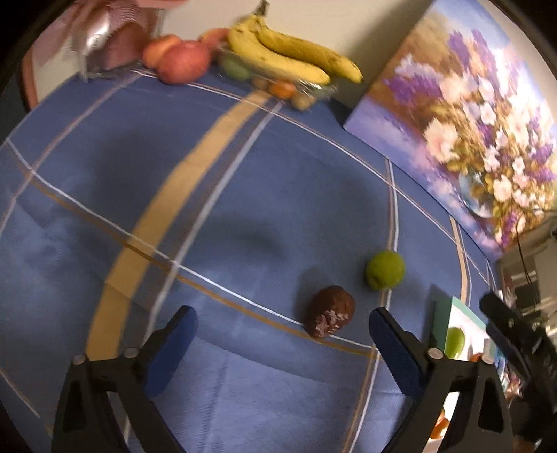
(1) where is the flower painting relative to the camera? answer as x, y, z in centimeters, using x right, y up, z forward.
Solution: (26.0, 19.7, 22.3)
